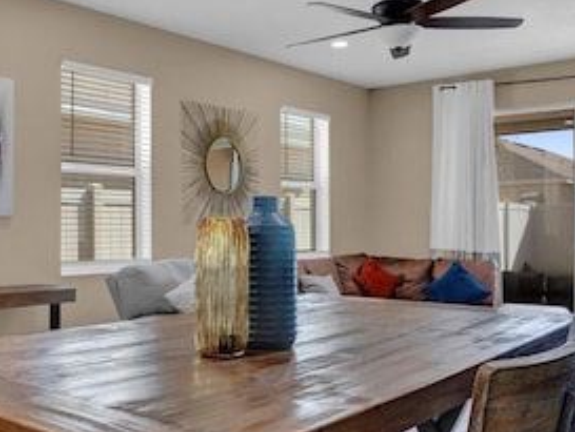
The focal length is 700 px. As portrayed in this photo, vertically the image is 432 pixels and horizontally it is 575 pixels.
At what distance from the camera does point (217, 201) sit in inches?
226

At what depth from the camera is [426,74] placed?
730cm

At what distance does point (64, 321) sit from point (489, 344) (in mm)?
3317

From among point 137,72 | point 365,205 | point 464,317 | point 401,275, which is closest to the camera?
point 464,317

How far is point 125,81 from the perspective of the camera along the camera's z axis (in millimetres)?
5023

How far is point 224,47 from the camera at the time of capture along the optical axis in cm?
590

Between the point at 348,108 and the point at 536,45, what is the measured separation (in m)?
1.94

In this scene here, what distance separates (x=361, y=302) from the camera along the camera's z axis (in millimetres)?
2772

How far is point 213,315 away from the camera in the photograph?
154 cm

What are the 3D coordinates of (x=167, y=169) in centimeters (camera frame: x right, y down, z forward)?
(-92, -35, 528)

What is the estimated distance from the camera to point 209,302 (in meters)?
1.53

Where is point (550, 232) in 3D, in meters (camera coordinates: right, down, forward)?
(2.36, 0.16, 7.02)

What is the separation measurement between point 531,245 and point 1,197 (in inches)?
198

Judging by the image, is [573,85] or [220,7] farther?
[573,85]

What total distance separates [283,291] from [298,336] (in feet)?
0.91

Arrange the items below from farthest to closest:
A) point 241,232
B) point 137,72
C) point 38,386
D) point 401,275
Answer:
point 401,275 > point 137,72 > point 241,232 > point 38,386

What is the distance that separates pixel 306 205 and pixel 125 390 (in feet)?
19.0

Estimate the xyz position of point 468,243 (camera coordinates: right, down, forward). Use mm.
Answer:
(1669, 264, 7103)

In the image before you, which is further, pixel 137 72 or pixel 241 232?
pixel 137 72

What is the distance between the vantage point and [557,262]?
6.98 m

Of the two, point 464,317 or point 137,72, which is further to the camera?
point 137,72

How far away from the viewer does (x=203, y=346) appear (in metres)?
1.56

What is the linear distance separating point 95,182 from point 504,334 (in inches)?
135
